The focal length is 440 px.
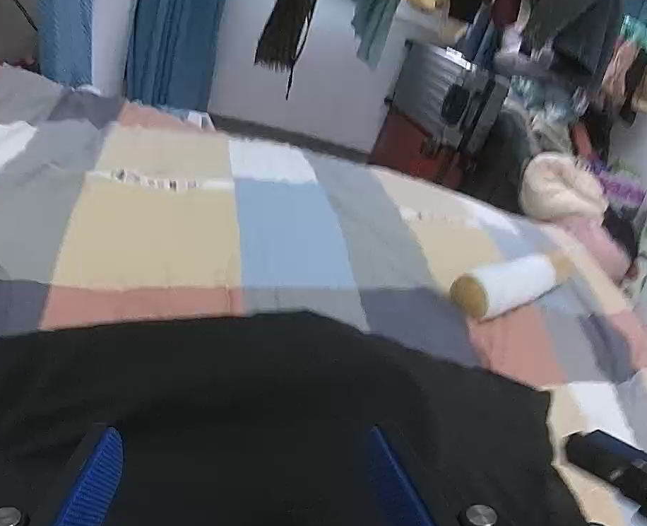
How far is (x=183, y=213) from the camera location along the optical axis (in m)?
0.607

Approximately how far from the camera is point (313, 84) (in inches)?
86.17

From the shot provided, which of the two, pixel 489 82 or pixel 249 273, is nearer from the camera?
pixel 249 273

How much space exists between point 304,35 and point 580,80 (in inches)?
42.06

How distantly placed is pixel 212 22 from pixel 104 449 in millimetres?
2095

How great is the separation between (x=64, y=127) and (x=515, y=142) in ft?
6.059

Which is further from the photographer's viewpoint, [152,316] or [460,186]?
[460,186]

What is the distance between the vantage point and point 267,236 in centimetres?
63.2

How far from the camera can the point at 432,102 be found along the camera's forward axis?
1.912 metres

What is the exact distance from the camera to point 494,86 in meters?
1.730

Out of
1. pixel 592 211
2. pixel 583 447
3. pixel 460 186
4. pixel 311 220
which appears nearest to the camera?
pixel 583 447

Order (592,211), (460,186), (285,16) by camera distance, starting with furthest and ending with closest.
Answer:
1. (460,186)
2. (592,211)
3. (285,16)

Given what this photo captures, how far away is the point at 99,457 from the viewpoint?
0.088 metres

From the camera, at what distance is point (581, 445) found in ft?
0.661

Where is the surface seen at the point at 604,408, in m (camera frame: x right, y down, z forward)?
(0.515, 0.233, 0.627)

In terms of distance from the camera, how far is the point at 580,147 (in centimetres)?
181.4

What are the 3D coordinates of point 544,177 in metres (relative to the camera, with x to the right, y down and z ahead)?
(1.021, -0.409, 1.792)

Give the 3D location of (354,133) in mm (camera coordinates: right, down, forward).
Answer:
(196, -738, 2427)

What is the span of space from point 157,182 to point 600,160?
2.041 m

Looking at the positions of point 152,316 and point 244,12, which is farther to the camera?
point 244,12

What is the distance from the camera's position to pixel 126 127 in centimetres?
74.7

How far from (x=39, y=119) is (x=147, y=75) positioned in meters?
1.316

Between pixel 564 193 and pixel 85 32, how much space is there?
1.909m
